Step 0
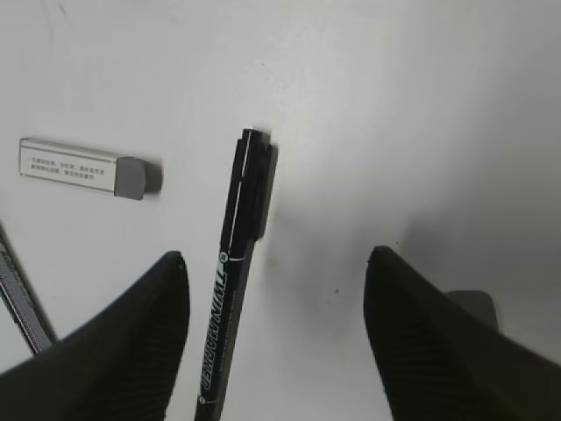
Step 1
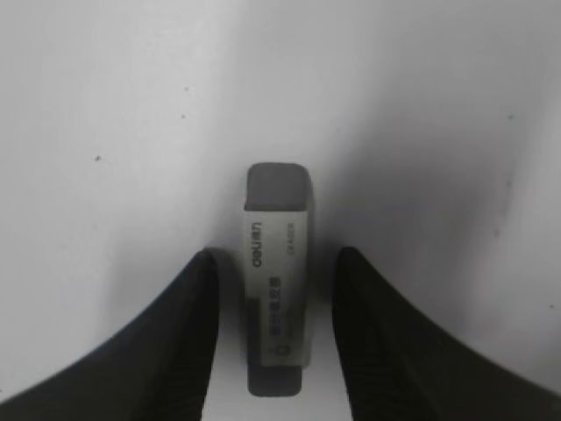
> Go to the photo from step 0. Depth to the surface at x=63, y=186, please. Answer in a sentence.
The surface at x=63, y=186 sits 0.172 m from the camera.
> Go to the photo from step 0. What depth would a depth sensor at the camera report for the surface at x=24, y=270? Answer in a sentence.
The surface at x=24, y=270 appears at a camera distance of 0.193 m.
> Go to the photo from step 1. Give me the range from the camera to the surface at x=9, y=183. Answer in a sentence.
The surface at x=9, y=183 lies at roughly 0.111 m from the camera.
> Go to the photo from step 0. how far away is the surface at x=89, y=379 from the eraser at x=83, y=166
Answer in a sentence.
The eraser at x=83, y=166 and the surface at x=89, y=379 sit about 0.119 m from each other.
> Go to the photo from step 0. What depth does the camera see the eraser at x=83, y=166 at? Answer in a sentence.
From the lens, the eraser at x=83, y=166 is about 0.167 m away.
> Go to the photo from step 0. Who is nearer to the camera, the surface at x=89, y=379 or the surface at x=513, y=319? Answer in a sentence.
In the comparison between the surface at x=89, y=379 and the surface at x=513, y=319, the closer to the camera is the surface at x=89, y=379.
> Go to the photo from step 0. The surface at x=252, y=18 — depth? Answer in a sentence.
The distance between the lens and the surface at x=252, y=18 is 0.154 m.
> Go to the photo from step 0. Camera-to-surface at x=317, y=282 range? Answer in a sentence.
As far as I can tell, the surface at x=317, y=282 is 0.164 m from the camera.
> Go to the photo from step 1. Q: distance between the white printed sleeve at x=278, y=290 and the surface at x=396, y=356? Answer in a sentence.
In the real scene, the white printed sleeve at x=278, y=290 and the surface at x=396, y=356 are separated by 0.042 m, point to point.
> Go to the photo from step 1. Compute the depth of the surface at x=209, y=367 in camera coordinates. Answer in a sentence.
The distance between the lens and the surface at x=209, y=367 is 0.109 m.
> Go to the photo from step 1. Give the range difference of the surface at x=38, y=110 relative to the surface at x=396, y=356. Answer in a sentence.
The surface at x=38, y=110 is farther from the camera than the surface at x=396, y=356 by 0.034 m.
